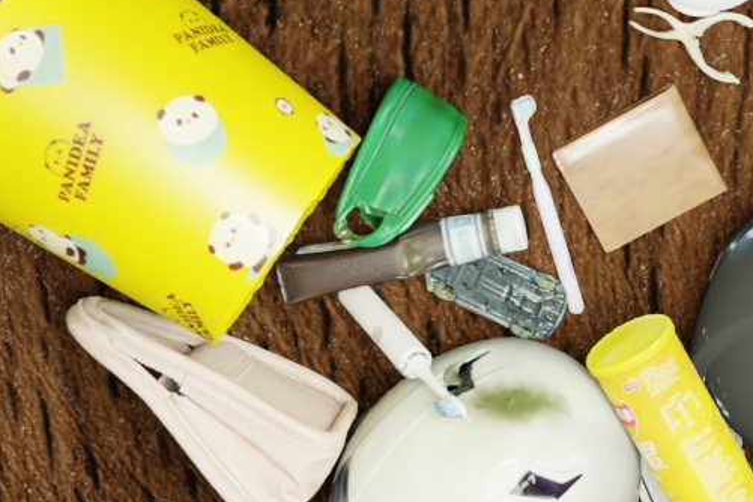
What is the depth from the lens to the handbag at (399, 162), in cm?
105.7
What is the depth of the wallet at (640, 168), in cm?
113.3
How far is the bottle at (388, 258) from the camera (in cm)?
109.4
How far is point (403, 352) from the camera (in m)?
1.041
